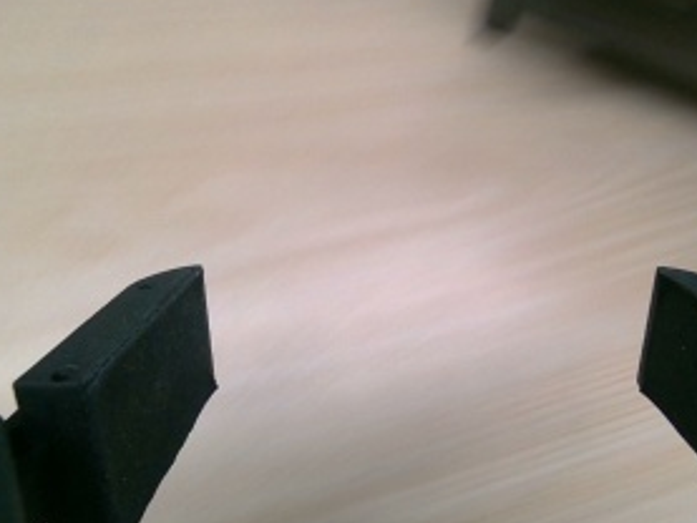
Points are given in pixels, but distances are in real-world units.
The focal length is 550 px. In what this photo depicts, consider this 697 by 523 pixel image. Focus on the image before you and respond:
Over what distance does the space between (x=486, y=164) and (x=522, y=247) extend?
4.5 cm

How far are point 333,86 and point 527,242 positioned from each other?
0.118 m

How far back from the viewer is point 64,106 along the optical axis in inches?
9.38

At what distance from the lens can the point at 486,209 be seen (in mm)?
216

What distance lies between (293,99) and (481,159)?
9.0 cm

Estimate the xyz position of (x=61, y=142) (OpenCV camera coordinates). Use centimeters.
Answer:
(-11.5, -4.8, 22.6)

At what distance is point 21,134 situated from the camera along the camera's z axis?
0.744 feet

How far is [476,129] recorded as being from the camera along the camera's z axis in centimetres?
24.5

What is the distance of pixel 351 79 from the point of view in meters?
0.262

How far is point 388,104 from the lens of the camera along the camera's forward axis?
0.253 m

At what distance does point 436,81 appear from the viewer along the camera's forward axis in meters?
0.265

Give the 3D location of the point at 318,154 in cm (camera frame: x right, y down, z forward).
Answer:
(-1.2, -4.5, 23.0)

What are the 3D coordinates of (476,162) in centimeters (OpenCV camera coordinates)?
(5.5, -4.3, 23.2)

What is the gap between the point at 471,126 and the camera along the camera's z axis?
0.246m

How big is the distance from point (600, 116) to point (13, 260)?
253 mm

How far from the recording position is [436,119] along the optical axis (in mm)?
248
